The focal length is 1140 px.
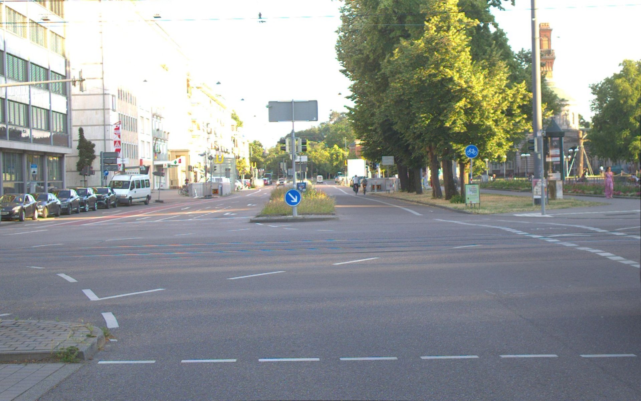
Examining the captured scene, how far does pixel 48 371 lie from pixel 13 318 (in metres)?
4.28

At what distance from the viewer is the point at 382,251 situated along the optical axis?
22878 millimetres

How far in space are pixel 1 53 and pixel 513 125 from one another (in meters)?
36.5

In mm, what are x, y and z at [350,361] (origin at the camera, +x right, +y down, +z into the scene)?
(277, 1423, 9955)

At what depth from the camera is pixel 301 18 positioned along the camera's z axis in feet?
86.7

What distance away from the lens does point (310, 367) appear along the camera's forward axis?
9.64m

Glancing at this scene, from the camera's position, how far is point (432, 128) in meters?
60.3

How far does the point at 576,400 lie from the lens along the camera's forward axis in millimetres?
8188

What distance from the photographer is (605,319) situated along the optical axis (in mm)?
12791

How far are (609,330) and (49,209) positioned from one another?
55.3 metres

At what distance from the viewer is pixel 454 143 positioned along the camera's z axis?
206 feet

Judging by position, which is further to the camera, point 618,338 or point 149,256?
point 149,256

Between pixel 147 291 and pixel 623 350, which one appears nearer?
pixel 623 350

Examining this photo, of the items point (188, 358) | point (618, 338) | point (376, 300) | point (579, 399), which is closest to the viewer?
point (579, 399)

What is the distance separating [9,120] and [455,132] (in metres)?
33.7

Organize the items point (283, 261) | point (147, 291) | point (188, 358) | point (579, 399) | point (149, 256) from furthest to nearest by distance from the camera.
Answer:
point (149, 256)
point (283, 261)
point (147, 291)
point (188, 358)
point (579, 399)

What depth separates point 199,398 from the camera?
8387mm

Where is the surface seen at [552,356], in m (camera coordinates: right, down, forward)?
(2.09, 1.42, 10.24)

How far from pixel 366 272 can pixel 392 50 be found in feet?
180

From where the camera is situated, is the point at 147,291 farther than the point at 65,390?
Yes

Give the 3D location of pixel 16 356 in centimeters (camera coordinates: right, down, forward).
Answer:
(-260, 136, 985)

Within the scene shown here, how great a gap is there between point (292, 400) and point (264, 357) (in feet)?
6.27

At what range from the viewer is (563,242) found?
79.1ft
